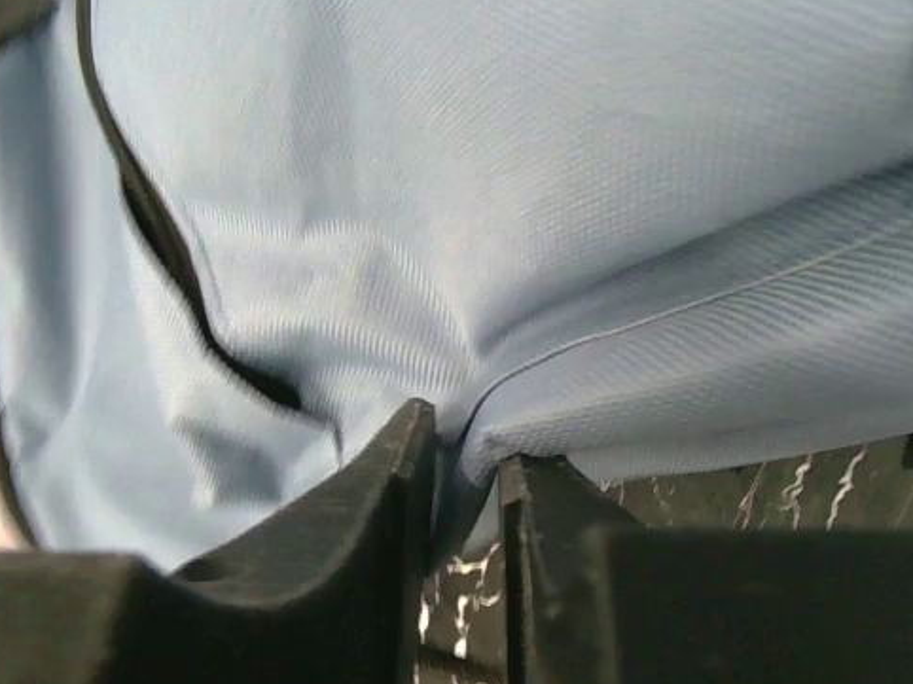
the bag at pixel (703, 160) approach depth from the fingertips: 6 millimetres
the bag lateral offset relative to the gripper: right: 35 millimetres
